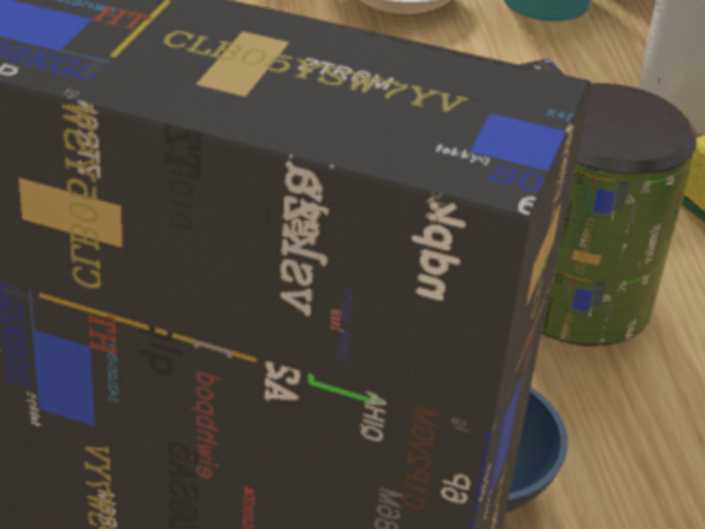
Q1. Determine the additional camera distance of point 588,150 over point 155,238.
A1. About 13.2 inches

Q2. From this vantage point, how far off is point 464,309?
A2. About 11.5 inches

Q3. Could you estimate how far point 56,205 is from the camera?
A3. About 12.4 inches

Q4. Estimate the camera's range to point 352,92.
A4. About 12.0 inches

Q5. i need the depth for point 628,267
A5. About 26.6 inches

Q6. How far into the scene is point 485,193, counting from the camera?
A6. About 11.0 inches

